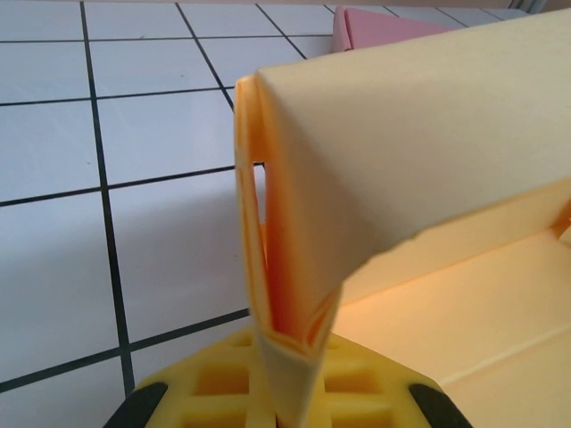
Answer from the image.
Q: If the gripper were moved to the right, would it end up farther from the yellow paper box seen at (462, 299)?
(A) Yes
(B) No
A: (B) No
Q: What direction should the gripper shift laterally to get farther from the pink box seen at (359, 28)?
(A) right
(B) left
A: (B) left
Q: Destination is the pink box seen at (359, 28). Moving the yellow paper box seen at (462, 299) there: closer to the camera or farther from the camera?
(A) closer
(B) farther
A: (B) farther
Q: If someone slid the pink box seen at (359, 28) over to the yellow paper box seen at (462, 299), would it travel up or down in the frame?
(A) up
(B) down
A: (B) down
